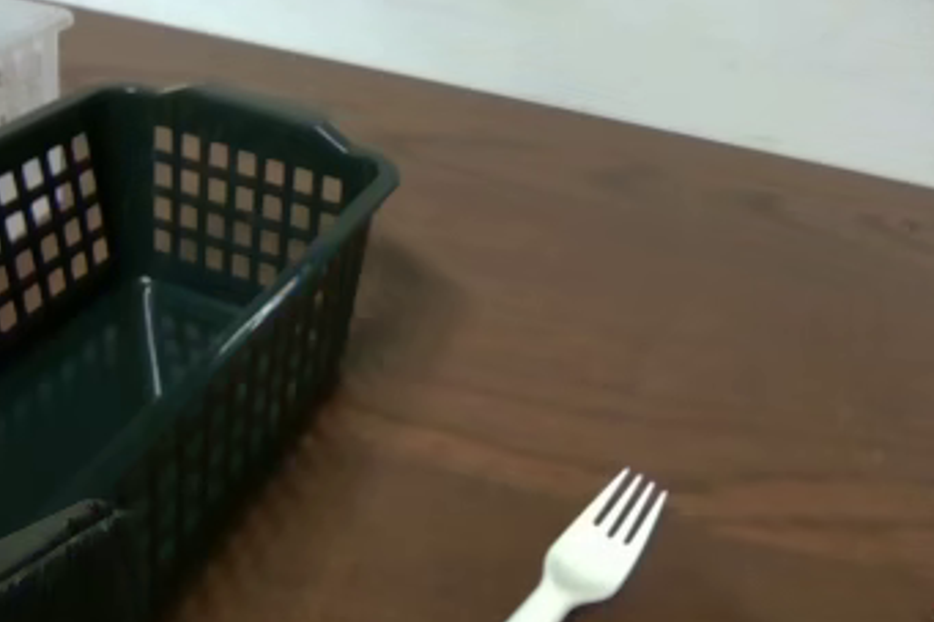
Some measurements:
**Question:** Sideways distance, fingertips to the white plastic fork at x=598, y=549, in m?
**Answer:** 0.015 m right, approximately.

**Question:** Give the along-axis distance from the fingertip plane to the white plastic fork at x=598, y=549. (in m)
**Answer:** That'd be 0.161 m.

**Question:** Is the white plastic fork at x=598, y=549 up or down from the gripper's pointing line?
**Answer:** The gripper should go down.

